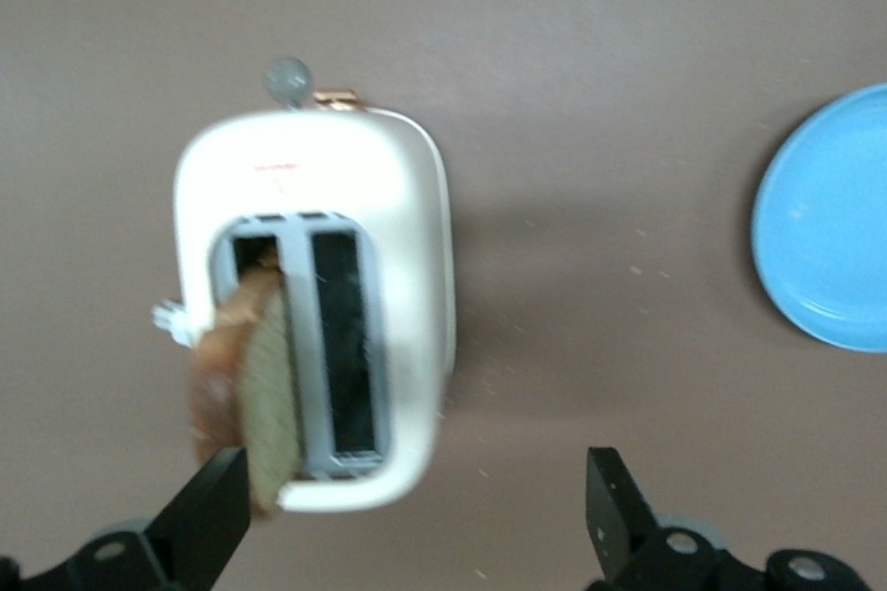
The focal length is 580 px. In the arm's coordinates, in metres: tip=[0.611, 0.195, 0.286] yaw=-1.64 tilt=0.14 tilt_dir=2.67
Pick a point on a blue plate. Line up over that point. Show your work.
Blue plate: pixel (840, 200)
Where the gripper would land: (463, 240)
Error right in the image ≈ 0.285 m
Error up in the image ≈ 0.031 m
Image right, in the arm's axes = (cos(yaw), sin(yaw)) = (cos(-1.64), sin(-1.64)) = (-0.069, -0.998)
Image up, in the arm's axes = (-sin(yaw), cos(yaw)) = (0.998, -0.069)
Move = error right · image right + error up · image up = 0.285 · (-0.069, -0.998) + 0.031 · (0.998, -0.069) = (0.011, -0.287) m
Target = tip + move = (0.611, 0.195) + (0.011, -0.287) = (0.622, -0.092) m
Length of the move = √(0.011² + (-0.287)²) = 0.287 m
Lined up before moving (within 0.02 m)? 0.287 ≥ 0.02, so no
